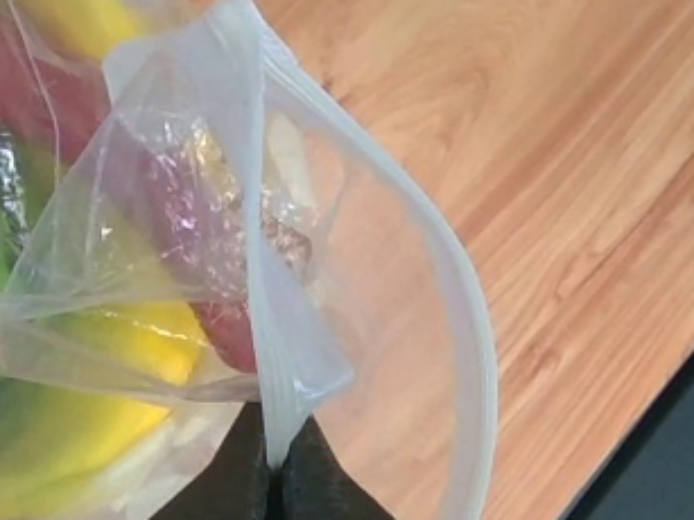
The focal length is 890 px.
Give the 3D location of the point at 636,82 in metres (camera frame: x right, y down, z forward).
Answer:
(0.121, -0.074, 0.383)

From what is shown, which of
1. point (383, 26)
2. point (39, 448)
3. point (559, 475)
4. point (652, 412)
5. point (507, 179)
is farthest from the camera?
point (652, 412)

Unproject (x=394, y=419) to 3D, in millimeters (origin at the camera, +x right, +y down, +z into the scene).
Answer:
(18, 62, 345)

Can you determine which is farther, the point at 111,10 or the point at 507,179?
the point at 507,179

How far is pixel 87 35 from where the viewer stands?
19.8 centimetres

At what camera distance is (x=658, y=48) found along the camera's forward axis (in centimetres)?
38.7

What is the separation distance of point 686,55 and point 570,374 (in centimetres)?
14.6

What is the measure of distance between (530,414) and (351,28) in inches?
6.85

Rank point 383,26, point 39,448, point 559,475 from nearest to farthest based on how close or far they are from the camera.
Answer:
point 39,448 < point 383,26 < point 559,475

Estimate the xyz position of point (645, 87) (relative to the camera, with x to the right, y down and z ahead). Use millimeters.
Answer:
(126, -73, 385)

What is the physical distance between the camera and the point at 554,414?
0.380 m

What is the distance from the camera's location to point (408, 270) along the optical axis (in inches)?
13.44

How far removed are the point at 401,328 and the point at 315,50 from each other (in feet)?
0.357

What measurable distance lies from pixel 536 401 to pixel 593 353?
34 millimetres

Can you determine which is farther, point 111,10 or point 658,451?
point 658,451

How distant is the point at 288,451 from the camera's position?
0.382ft

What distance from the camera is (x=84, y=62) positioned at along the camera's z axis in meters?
0.195

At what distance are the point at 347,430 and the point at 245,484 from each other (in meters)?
0.237

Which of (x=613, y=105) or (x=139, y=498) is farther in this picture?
(x=613, y=105)

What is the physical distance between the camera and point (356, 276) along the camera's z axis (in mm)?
333

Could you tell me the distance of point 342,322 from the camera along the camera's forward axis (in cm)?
33.1

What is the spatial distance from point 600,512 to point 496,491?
56 millimetres

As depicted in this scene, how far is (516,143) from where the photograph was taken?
1.177ft
